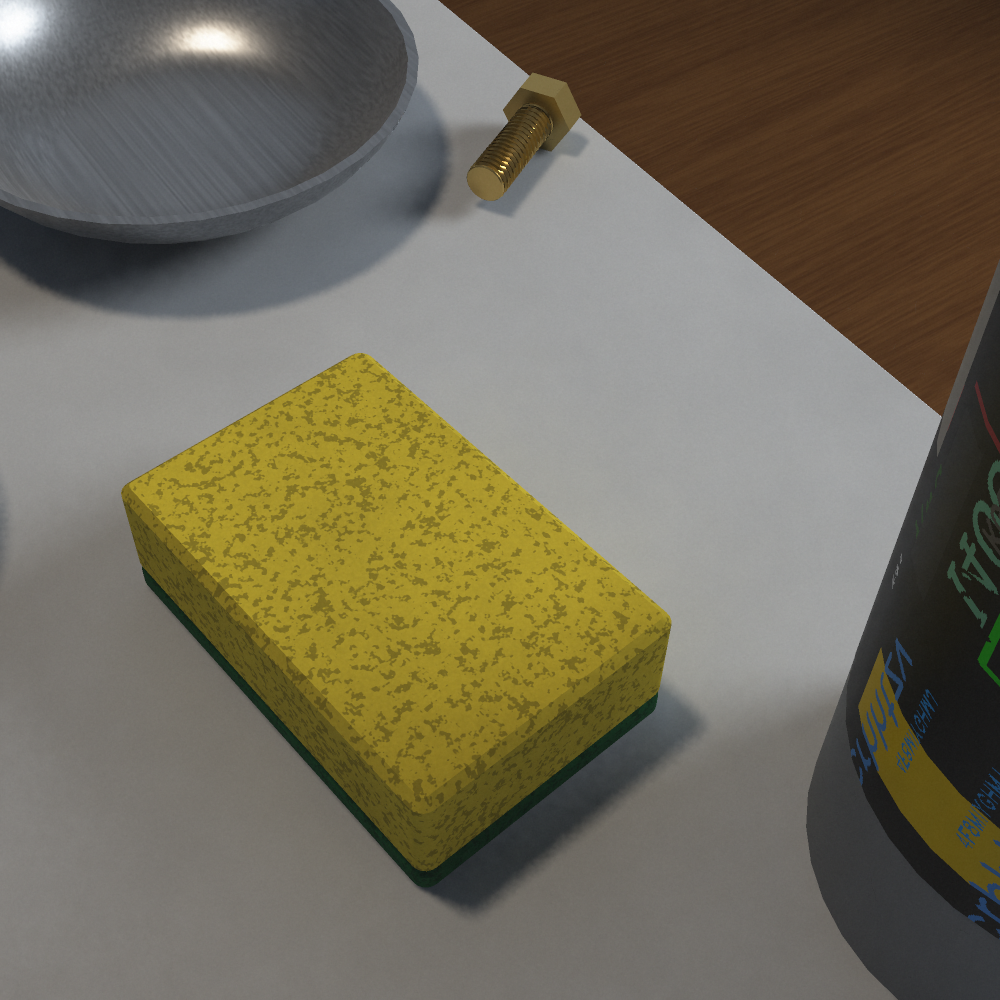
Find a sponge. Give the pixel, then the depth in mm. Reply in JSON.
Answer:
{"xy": [398, 610], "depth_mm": 283}

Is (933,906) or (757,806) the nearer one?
(933,906)

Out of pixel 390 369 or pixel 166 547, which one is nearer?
pixel 166 547

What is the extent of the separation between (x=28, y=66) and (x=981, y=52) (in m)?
1.52

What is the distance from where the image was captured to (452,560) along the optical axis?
0.29 m

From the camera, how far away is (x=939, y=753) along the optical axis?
0.22 metres

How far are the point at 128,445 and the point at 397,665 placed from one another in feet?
0.38

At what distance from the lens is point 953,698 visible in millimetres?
213

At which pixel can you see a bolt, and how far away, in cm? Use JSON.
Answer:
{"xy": [524, 134], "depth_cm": 41.3}

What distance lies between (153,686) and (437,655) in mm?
71

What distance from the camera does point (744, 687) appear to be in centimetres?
31.2

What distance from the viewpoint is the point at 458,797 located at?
0.26 metres

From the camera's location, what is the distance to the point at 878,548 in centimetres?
33.7

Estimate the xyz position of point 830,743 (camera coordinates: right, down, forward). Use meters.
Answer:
(0.062, 0.046, 0.275)

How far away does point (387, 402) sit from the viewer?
1.047ft

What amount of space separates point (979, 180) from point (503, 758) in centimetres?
144.3

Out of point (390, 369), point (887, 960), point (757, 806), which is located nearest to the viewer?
point (887, 960)

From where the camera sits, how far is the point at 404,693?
271mm

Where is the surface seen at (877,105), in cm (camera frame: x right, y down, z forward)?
(42.5, -44.4, 164.2)
